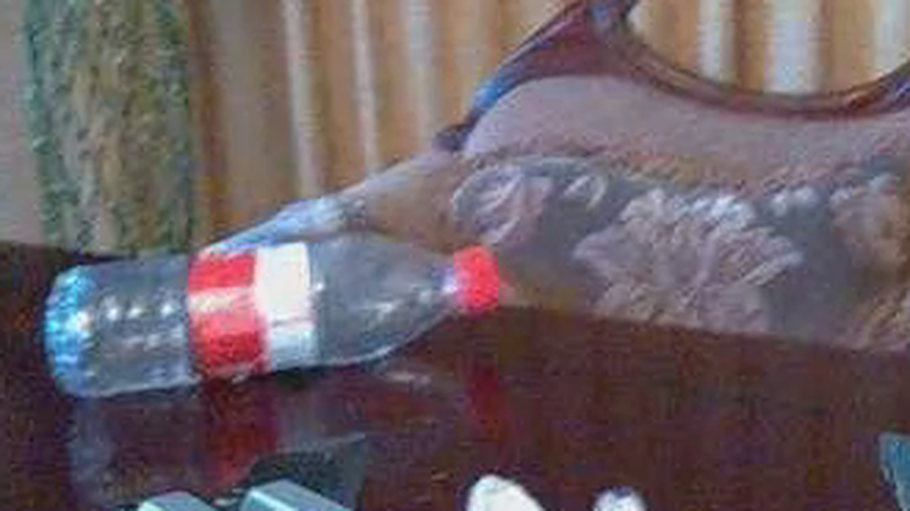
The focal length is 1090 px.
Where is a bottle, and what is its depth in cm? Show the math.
Pixel: (134, 324)
Edges: (44, 337), (500, 280)
Apparent span = √((500 − 44)² + (337 − 280)²) = 460 px
Actual span ≈ 21.0 cm
Distance from the camera = focal length × actual span ÷ apparent span = 1090 × 21.0 ÷ 460 = 49.8 cm
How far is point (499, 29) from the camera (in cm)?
247.4
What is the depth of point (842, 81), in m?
2.200
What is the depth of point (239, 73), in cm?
277.2
